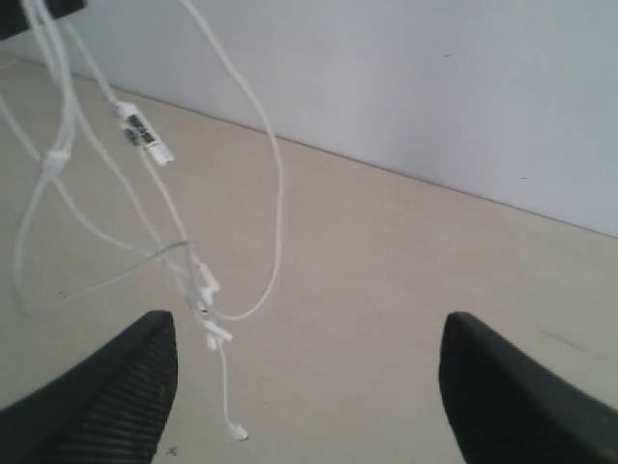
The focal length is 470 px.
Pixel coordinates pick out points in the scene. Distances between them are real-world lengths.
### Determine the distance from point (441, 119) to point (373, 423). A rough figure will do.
From point (441, 119) to point (373, 423) it is 30 centimeters.

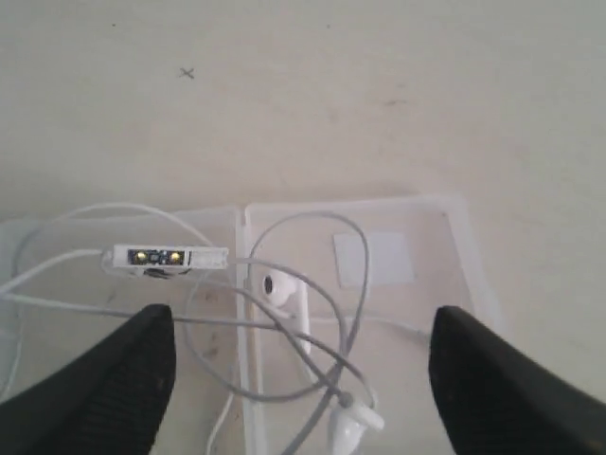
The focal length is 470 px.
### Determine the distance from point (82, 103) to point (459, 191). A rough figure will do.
From point (82, 103) to point (459, 191) it is 19 centimeters.

